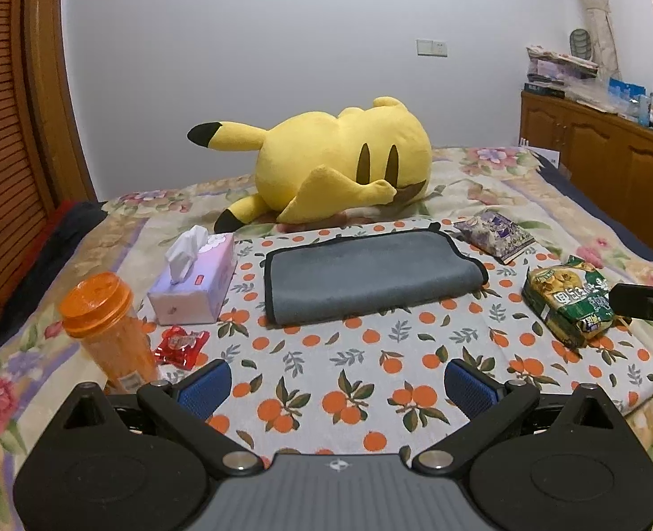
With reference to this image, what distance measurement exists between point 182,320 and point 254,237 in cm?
28.4

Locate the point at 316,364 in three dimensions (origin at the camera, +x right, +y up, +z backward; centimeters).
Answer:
(-1.1, -10.5, -34.2)

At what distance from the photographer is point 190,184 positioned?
1656 millimetres

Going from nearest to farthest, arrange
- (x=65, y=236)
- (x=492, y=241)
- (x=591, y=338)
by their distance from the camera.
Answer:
(x=591, y=338) → (x=492, y=241) → (x=65, y=236)

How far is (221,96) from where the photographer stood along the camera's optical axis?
1.45 m

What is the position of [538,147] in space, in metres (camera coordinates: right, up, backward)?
(1.188, 0.691, -1.517)

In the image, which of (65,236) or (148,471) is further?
(65,236)

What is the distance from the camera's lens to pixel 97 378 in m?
0.35

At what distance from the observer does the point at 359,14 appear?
1.29 metres

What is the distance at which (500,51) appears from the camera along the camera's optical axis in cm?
138.8

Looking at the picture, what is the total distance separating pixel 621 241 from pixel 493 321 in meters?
0.52

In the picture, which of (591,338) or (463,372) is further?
(591,338)

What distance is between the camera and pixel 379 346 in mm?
358

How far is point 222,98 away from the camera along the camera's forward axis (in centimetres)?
145.0

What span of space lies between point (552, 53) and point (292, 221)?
171.0 centimetres

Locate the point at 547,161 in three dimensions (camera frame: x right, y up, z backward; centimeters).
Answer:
(75.2, 37.2, -91.6)

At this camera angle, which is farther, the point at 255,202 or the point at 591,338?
the point at 255,202

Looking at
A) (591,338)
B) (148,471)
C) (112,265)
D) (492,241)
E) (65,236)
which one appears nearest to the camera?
(148,471)

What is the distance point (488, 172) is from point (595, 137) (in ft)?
2.65

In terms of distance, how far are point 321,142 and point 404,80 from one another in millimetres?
1196

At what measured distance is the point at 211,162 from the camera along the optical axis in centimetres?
161.9

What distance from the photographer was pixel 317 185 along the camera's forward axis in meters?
0.57

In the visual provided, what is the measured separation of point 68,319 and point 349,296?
31.5 cm
